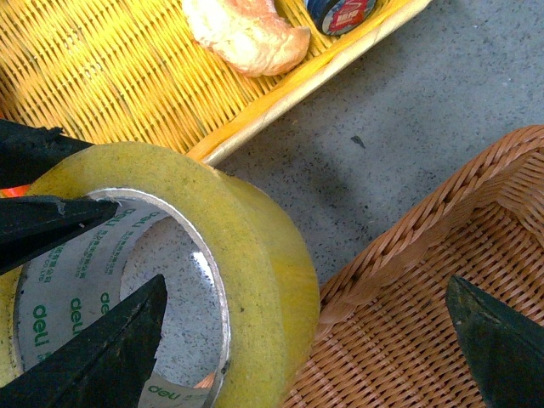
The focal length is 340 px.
<question>Depth estimate for point (135, 296), please.</question>
<answer>About 84mm from the camera.</answer>
<question>Is point (169, 116) out past 100mm from the camera? True or false?</question>
<answer>true</answer>
<question>How far is point (284, 275) from me, looking through this camera?</question>
<answer>Estimated at 92mm.</answer>
<question>Is the distance from the camera to point (461, 246) greater than the distance to point (257, 126)? True or false?</question>
<answer>true</answer>
<question>How far does the camera sit from point (393, 61)?</question>
<answer>Somewhere near 261mm.</answer>
<question>How far is point (400, 170) from me, looking through this camera?</question>
<answer>Depth: 254mm.</answer>
